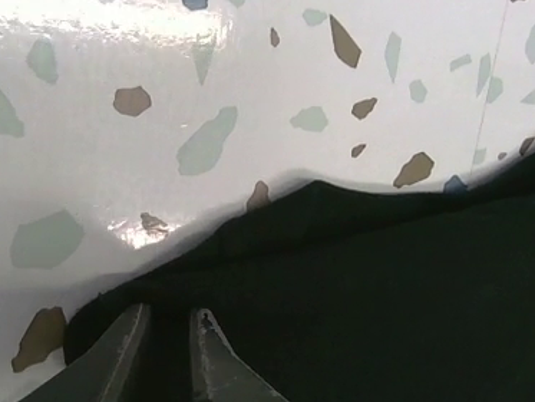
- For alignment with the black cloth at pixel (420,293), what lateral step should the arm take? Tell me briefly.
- Around 0.089 m to the right.
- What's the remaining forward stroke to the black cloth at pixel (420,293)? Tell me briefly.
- Roughly 0.036 m.
